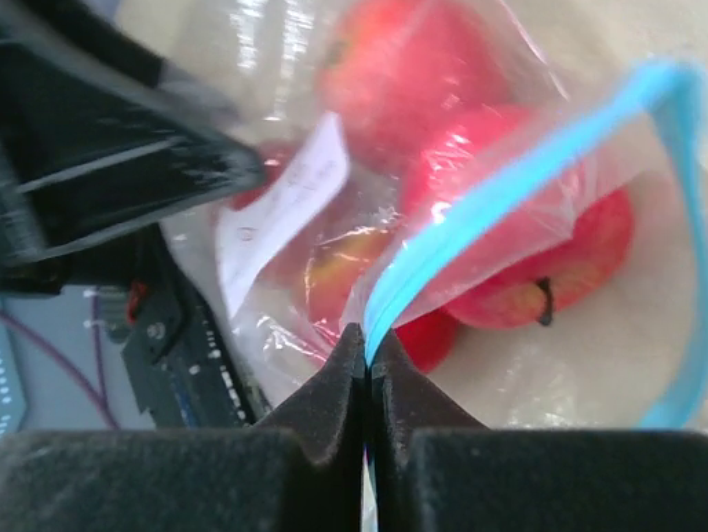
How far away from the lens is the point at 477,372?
0.820 feet

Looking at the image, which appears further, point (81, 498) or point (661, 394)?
point (661, 394)

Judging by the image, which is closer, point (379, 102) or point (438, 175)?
point (438, 175)

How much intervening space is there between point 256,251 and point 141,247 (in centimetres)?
30.9

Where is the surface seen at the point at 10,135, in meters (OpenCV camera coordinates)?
(-0.103, -0.039, 0.165)

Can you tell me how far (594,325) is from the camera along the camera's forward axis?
8.39 inches

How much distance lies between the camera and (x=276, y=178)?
20.6 cm

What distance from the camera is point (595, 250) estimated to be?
0.176 meters

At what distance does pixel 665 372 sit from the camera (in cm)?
19.4

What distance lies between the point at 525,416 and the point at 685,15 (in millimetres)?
169

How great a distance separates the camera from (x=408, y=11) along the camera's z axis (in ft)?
0.682

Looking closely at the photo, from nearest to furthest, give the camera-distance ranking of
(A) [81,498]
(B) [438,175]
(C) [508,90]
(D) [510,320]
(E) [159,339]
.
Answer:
(A) [81,498] < (B) [438,175] < (D) [510,320] < (C) [508,90] < (E) [159,339]

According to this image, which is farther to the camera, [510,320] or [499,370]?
[499,370]

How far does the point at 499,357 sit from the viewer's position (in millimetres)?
243

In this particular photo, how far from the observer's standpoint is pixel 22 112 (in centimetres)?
16.5

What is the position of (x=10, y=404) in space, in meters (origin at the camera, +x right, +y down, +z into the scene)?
(-0.421, 0.170, 0.668)

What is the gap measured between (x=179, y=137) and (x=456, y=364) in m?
0.159

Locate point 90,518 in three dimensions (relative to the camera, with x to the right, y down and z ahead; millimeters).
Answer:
(-15, 15, 32)

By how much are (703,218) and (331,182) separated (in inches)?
5.20

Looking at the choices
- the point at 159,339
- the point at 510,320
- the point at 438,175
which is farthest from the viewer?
the point at 159,339

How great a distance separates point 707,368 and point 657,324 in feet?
0.073

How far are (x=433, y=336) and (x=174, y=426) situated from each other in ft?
0.921

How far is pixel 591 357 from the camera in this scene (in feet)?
0.699
